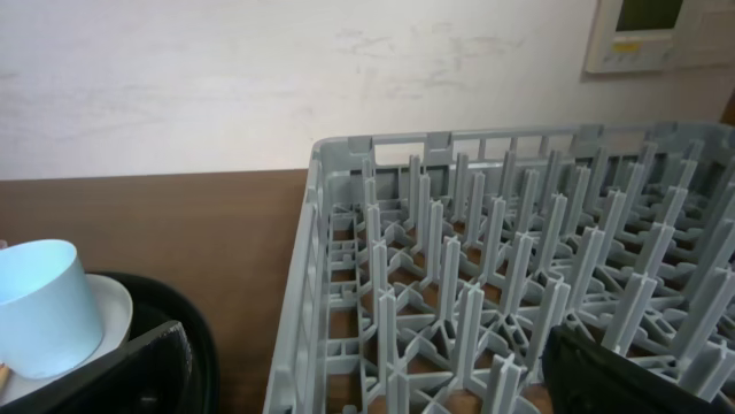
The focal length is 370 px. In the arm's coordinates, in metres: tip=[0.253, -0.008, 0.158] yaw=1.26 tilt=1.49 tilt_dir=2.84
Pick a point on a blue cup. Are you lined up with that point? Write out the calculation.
Blue cup: pixel (52, 329)
Going straight down, the gripper lands: below the picture
Offset right in the picture: about -0.224 m
Offset up in the picture: about 0.115 m
Picture right, in the arm's axes = (cos(yaw), sin(yaw)) = (cos(1.26), sin(1.26)) = (0.306, 0.952)
Picture up, in the arm's axes = (-sin(yaw), cos(yaw)) = (-0.952, 0.306)
Move = offset right * picture right + offset up * picture up = -0.224 * (0.306, 0.952) + 0.115 * (-0.952, 0.306) = (-0.178, -0.178) m
Target = tip + move = (0.253, -0.008) + (-0.178, -0.178) = (0.075, -0.186) m
Length of the move = sqrt((-0.178)^2 + (-0.178)^2) = 0.252 m
Lined up (within 0.02 m)? 0.252 >= 0.02, so no
